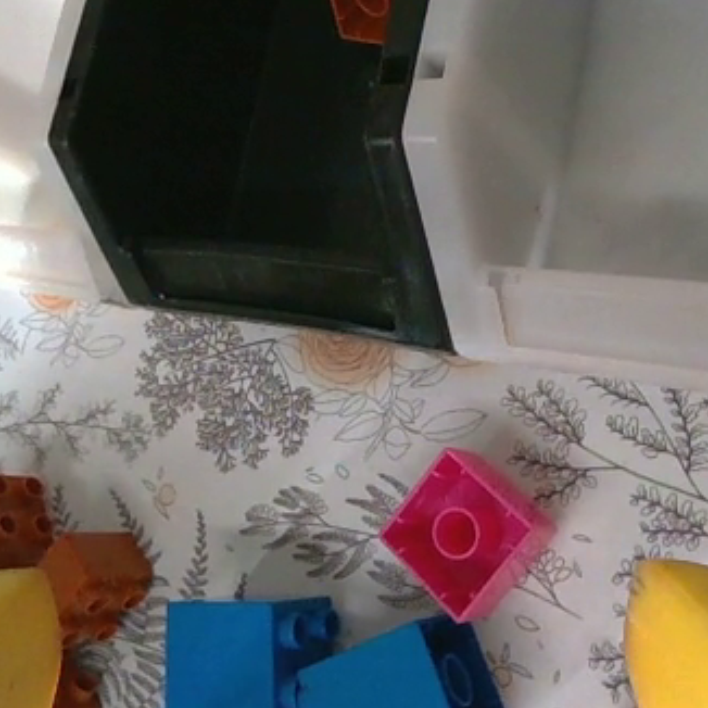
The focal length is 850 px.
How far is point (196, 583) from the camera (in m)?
0.284
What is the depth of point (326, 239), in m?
0.284
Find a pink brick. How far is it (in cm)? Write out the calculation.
Location: (468, 531)
Edges: (414, 489), (516, 580)
Size in the image = √((516 − 414)² + (580 − 489)²) = 137 px
Real size ≈ 3.4 cm
Distance = focal length × real size / size in the image = 850 × 3.4 / 137 = 21.1 cm
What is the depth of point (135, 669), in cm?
28.9
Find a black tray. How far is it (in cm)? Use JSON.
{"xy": [239, 48], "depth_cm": 30.5}
